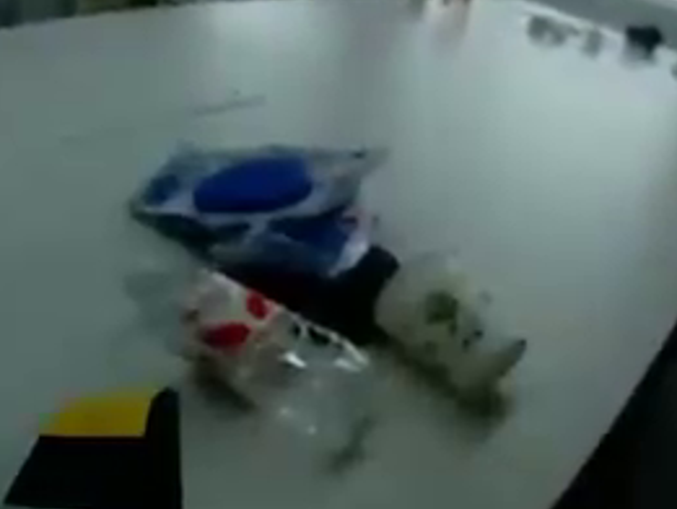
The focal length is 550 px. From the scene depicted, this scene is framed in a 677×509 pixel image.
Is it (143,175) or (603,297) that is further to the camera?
(143,175)

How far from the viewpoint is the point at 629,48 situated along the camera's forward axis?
145.6 cm

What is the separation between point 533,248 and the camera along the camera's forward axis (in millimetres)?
492

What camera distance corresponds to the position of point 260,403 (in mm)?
318

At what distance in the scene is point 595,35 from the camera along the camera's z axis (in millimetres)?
1375

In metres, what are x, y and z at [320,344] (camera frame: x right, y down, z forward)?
(-0.011, 0.052, 0.316)

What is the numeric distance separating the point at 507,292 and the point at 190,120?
0.428 m

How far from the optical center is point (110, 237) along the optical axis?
44.0 centimetres

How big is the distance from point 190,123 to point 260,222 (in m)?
0.293

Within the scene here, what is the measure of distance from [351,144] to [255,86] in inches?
8.48

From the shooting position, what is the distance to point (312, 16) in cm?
118.5

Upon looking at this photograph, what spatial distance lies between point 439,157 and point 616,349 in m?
0.332

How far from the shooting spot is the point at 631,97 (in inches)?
38.07

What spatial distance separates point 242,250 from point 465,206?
0.838 ft

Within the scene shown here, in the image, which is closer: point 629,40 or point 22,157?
point 22,157

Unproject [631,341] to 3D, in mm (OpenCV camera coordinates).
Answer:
(227, 77, 391)

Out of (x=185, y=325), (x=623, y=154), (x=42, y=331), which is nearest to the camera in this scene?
(x=185, y=325)

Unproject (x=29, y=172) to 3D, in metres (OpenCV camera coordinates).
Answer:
(-0.324, -0.068, 0.505)

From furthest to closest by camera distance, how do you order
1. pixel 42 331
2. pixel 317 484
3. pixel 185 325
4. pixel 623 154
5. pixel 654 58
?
pixel 654 58, pixel 623 154, pixel 42 331, pixel 185 325, pixel 317 484

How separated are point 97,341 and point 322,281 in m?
0.164

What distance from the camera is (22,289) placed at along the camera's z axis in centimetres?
37.4

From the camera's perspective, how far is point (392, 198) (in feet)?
1.790

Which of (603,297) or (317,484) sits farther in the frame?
(603,297)
